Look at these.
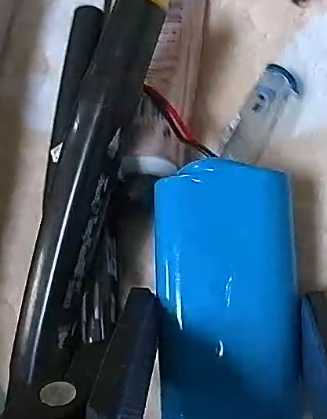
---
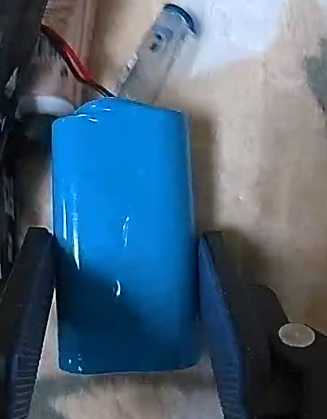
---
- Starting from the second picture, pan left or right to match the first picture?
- Left
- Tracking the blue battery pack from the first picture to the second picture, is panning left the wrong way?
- No
